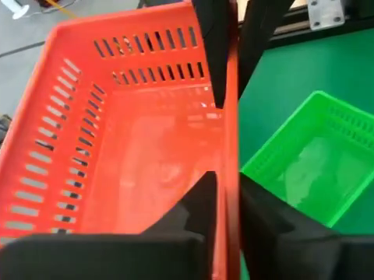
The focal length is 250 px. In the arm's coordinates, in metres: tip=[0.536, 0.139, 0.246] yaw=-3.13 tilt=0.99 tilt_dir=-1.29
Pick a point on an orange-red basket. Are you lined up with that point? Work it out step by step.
Orange-red basket: pixel (107, 155)
Going straight down, the gripper lands at: (289, 264)
Gap right in the picture ≈ -0.109 m
Gap up in the picture ≈ 0.060 m
Picture right, in the arm's axes = (cos(yaw), sin(yaw)) = (cos(-3.13), sin(-3.13)) = (-1.000, -0.012)
Picture up, in the arm's axes = (-sin(yaw), cos(yaw)) = (0.012, -1.000)
Move = gap right × picture right + gap up × picture up = -0.109 × (-1.000, -0.012) + 0.060 × (0.012, -1.000) = (0.110, -0.059) m
Target = tip + move = (0.536, 0.139) + (0.110, -0.059) = (0.646, 0.080) m
Length of the move = √(0.110² + (-0.059)²) = 0.125 m
Lined up (within 0.02 m)? 0.125 ≥ 0.02, so no
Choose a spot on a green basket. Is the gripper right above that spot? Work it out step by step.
Green basket: pixel (317, 159)
Going straight down, the gripper lands at: (289, 264)
Gap right in the picture ≈ 0.060 m
Gap up in the picture ≈ 0.122 m
Picture right, in the arm's axes = (cos(yaw), sin(yaw)) = (cos(-3.13), sin(-3.13)) = (-1.000, -0.012)
Picture up, in the arm's axes = (-sin(yaw), cos(yaw)) = (0.012, -1.000)
Move = gap right × picture right + gap up × picture up = 0.060 × (-1.000, -0.012) + 0.122 × (0.012, -1.000) = (-0.059, -0.123) m
Target = tip + move = (0.536, 0.139) + (-0.059, -0.123) = (0.477, 0.016) m
Length of the move = √((-0.059)² + (-0.123)²) = 0.136 m
Lined up (within 0.02 m)? 0.136 ≥ 0.02, so no
